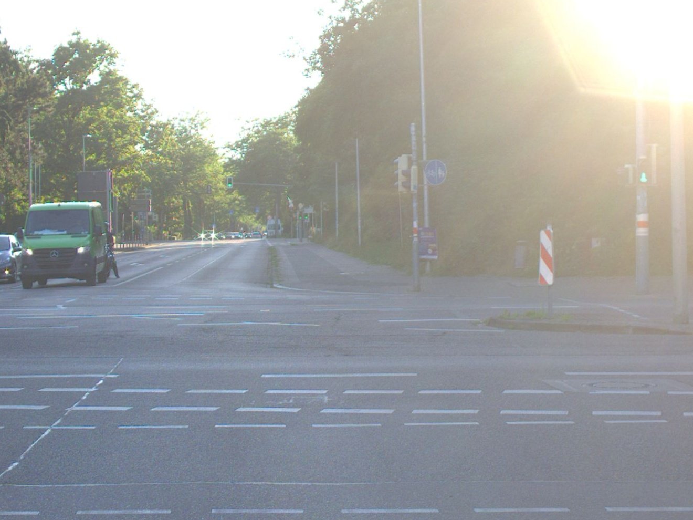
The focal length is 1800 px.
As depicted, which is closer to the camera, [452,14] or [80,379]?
[80,379]

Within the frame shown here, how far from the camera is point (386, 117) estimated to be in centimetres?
5722

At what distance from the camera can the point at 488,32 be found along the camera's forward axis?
53.9 metres

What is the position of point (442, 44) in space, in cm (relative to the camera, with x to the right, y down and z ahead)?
(293, -654, 5507)

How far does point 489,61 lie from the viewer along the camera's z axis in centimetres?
5404

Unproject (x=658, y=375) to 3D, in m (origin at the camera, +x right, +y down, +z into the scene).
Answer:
(3.08, 1.13, 17.82)

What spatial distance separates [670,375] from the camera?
1777 centimetres

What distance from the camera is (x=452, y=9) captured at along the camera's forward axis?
57.4m

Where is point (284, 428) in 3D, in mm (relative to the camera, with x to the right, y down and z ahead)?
(-462, 1252, 13470)

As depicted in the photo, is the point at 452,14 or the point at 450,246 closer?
the point at 450,246

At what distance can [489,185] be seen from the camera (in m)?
49.1

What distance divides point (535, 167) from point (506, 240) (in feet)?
7.10

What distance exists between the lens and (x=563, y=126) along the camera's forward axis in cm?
4530

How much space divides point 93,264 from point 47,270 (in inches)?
49.5

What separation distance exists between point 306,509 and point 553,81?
38.8 m

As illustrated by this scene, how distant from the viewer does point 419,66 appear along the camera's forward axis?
5616 cm

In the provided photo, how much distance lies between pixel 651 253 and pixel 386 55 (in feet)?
40.1

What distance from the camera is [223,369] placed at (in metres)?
19.0

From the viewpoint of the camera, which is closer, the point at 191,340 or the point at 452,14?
the point at 191,340

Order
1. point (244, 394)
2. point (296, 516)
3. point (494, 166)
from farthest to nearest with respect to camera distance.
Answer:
point (494, 166) > point (244, 394) > point (296, 516)

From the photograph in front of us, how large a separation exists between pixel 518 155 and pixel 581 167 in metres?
1.86

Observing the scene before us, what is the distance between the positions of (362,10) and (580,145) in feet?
38.7

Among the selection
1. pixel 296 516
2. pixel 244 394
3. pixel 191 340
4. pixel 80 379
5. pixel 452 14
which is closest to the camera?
pixel 296 516
